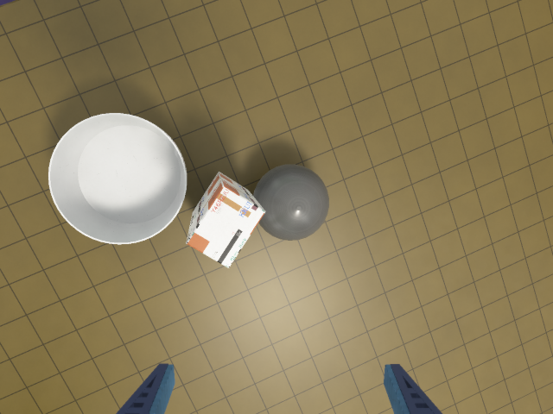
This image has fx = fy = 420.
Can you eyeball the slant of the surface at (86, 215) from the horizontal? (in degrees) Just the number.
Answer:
79
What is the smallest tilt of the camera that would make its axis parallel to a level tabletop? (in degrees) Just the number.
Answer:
77
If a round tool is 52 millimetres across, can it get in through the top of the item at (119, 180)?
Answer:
yes
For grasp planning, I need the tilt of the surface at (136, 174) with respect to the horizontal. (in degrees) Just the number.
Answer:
0
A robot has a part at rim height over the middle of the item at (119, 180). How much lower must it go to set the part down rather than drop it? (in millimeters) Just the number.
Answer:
46
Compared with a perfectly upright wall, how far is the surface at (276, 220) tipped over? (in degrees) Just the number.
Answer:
53
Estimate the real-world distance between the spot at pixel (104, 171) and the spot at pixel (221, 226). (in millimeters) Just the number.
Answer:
152
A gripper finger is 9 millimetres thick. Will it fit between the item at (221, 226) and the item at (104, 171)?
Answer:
yes
